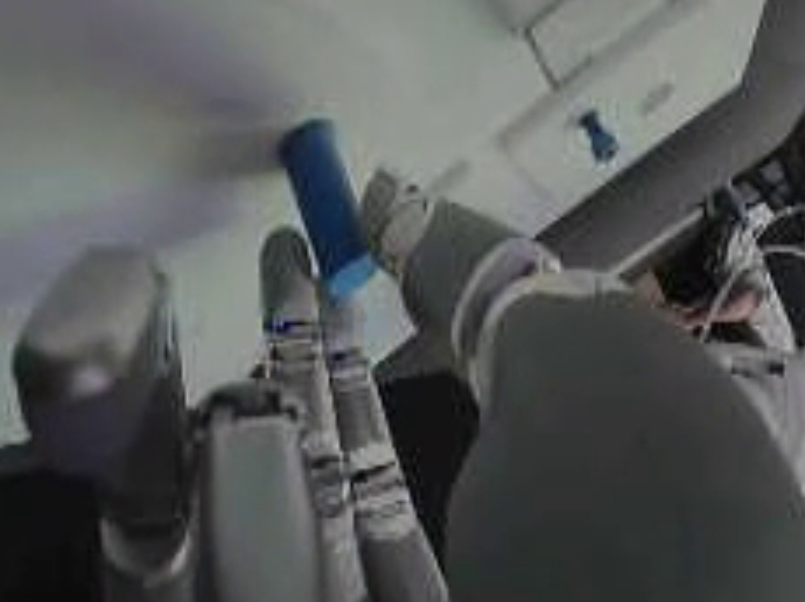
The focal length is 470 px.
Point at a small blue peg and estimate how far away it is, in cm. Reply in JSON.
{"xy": [323, 208], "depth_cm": 11.8}
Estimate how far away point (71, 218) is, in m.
0.103
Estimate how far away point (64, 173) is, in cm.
9.0
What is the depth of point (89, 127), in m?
0.087
